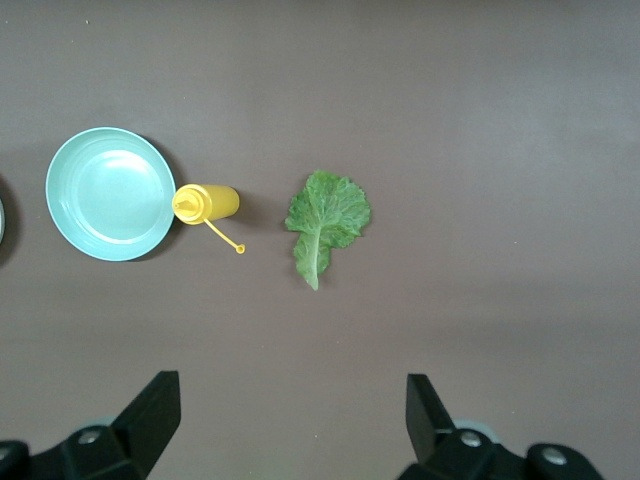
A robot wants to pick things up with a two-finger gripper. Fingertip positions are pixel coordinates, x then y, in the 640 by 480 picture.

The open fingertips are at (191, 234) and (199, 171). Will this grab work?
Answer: Yes

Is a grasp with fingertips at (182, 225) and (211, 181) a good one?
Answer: Yes

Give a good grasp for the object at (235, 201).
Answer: [[174, 222], [222, 185]]

